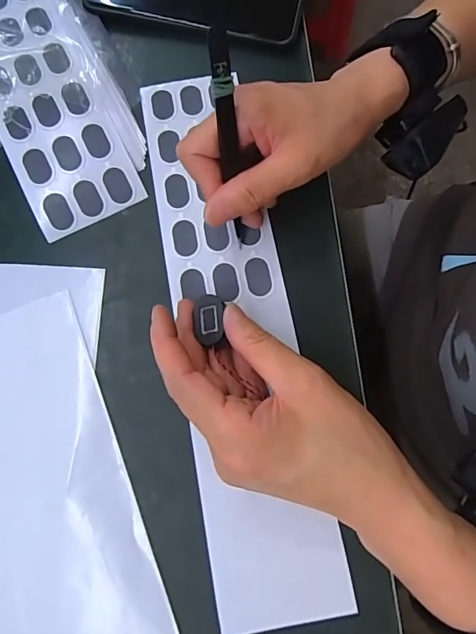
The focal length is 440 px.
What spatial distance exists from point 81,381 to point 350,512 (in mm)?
164

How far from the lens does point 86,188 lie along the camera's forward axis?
0.928 ft

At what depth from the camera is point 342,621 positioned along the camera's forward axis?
0.26m

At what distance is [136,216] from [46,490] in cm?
17.2

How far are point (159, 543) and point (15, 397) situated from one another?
118 mm

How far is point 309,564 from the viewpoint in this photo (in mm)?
270

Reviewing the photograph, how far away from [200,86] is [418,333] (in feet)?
0.90

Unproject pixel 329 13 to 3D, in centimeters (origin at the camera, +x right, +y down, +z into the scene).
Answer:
(23.2, -77.1, 101.4)

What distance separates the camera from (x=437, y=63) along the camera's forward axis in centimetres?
26.4

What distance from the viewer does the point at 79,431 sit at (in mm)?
269

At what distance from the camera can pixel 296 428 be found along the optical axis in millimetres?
217

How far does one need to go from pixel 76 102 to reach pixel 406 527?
30.9cm

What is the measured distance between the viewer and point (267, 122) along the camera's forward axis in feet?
0.75

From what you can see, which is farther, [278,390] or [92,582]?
[92,582]

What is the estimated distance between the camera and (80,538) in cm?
26.6

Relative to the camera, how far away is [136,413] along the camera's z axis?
0.27m

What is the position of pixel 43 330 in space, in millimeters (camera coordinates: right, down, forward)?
(-123, 6, 277)

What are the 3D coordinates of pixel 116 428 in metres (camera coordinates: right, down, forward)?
(-0.073, 0.063, 0.272)

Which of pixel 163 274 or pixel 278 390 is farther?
pixel 163 274

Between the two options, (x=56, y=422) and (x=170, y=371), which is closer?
(x=170, y=371)

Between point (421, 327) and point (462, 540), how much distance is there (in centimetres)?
20.1
